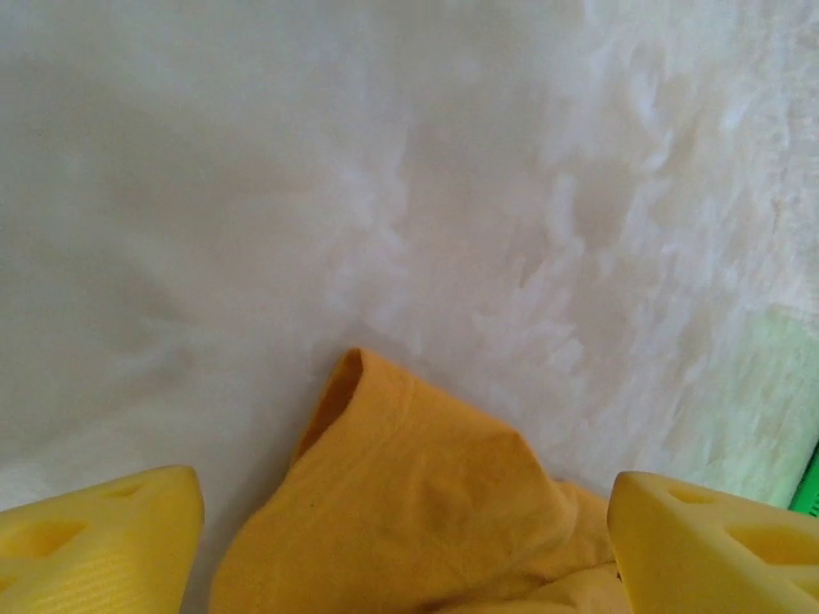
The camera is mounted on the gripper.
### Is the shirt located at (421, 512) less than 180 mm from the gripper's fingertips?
Yes

